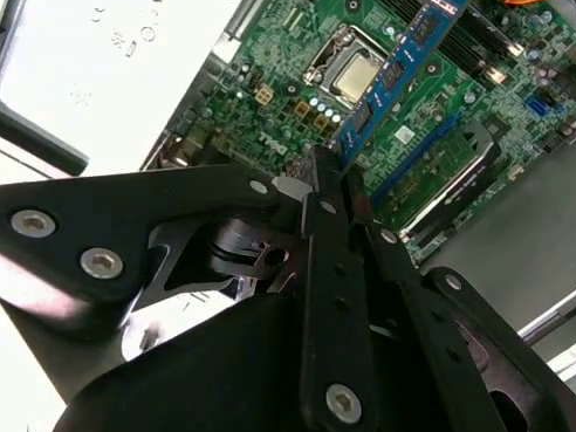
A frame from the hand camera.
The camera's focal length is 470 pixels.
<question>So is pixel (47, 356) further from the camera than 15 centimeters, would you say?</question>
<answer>No</answer>
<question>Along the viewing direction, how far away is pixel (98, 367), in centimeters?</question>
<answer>Around 7 centimeters.</answer>
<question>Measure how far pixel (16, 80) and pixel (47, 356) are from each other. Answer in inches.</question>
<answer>About 8 inches apart.</answer>
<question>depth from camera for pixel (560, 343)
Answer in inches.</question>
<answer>Estimated at 11 inches.</answer>
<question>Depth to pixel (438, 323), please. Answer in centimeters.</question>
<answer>9 centimeters from the camera.</answer>
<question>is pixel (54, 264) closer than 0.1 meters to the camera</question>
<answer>Yes</answer>
